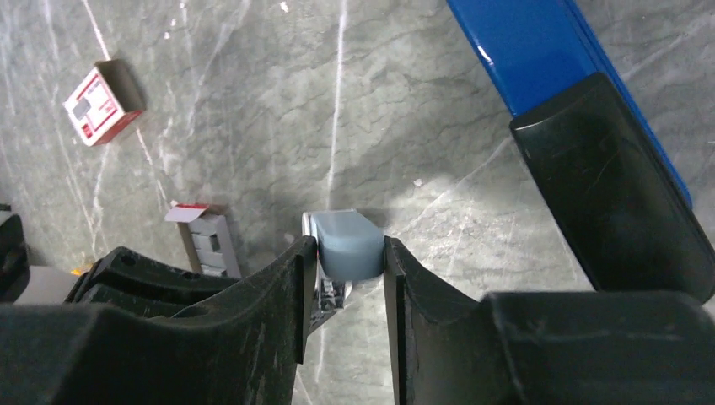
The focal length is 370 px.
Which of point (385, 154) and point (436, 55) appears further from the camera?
point (385, 154)

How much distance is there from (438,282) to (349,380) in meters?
0.195

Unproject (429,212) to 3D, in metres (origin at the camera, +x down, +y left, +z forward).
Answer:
(0.006, -0.032, 0.181)

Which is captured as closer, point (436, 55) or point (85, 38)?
point (436, 55)

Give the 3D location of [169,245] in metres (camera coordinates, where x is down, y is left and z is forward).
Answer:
(0.037, 0.163, 0.305)

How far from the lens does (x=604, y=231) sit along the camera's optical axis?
9.2 centimetres

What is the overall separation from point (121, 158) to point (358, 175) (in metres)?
0.220

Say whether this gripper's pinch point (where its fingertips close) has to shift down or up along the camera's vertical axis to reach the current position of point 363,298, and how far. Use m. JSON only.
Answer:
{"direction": "down", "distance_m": 0.040}

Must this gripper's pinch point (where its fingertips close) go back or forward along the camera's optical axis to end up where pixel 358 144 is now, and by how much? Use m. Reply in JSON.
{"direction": "forward", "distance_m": 0.037}

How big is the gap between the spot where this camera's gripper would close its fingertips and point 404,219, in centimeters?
4.9

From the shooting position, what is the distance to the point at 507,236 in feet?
0.546

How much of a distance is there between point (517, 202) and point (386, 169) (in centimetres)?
6.3

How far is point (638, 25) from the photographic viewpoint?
120 mm

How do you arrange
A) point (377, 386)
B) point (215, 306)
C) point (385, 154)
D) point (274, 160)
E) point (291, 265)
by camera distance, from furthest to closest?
point (377, 386) → point (274, 160) → point (385, 154) → point (291, 265) → point (215, 306)

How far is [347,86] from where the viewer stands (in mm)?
178

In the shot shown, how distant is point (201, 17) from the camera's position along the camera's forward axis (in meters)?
0.206

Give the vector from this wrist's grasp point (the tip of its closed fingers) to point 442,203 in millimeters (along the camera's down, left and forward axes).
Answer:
(-17, -43, 27)

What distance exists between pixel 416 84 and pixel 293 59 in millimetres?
67

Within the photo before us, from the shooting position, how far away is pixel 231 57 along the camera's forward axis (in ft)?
0.674

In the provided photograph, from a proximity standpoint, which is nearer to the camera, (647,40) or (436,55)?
(647,40)

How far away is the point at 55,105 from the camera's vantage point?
1.036 feet

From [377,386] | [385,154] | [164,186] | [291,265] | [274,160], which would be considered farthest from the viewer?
[164,186]

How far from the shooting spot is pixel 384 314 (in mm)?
218

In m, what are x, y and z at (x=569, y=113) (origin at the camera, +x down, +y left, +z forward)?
(-0.022, -0.052, 0.092)

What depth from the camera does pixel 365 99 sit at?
0.176 meters

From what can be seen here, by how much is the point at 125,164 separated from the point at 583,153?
323 mm

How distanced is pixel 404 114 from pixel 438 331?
0.132m
